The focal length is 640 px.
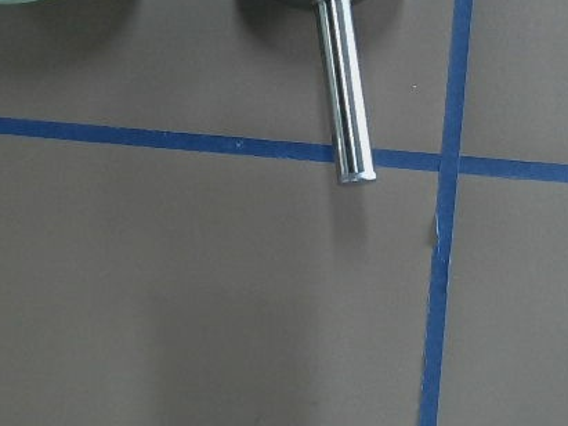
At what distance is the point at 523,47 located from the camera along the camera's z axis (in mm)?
345

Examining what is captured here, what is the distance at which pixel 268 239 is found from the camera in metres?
0.36

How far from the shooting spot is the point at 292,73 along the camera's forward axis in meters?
0.36

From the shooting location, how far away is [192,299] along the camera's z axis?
367mm

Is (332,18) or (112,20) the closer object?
(332,18)

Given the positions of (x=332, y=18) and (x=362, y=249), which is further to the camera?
(x=362, y=249)

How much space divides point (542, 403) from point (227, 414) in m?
0.17

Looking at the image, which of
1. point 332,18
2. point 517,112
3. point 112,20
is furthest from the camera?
point 112,20

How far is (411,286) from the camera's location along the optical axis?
1.161 ft

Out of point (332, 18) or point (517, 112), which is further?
point (517, 112)

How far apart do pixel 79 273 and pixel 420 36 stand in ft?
0.77

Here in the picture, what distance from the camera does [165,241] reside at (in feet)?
1.21

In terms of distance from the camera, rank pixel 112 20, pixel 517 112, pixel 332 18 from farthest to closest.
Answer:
pixel 112 20
pixel 517 112
pixel 332 18

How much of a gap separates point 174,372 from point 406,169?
17.3cm

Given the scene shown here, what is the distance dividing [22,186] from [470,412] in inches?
11.13

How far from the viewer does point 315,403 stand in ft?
1.18

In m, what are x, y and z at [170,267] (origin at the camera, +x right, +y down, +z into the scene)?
(-0.064, 0.031, 0.368)

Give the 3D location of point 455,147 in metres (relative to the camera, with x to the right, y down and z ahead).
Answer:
(0.095, -0.036, 0.350)

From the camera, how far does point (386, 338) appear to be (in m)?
0.36

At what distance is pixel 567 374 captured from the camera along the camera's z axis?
1.135ft

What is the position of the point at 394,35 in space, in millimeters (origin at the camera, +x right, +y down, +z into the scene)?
(62, -100, 352)

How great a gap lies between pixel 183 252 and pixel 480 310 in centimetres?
16.8

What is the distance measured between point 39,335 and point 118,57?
6.52 inches
